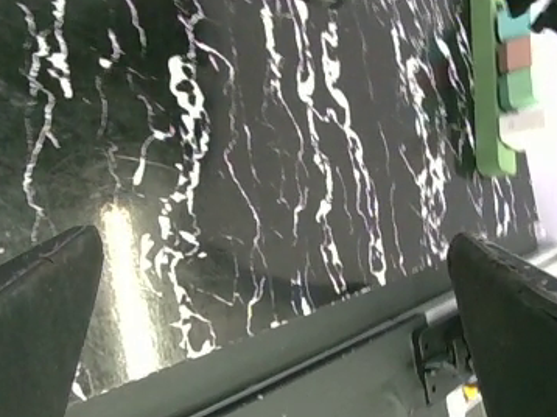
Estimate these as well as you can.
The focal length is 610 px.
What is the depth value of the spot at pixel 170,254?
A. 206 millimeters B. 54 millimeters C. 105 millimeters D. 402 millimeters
D
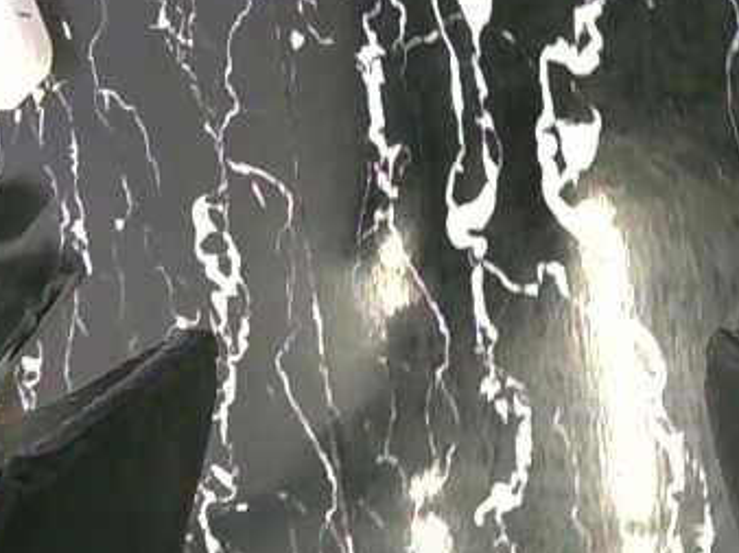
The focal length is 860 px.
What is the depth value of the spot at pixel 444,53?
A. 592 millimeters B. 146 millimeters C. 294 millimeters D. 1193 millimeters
C
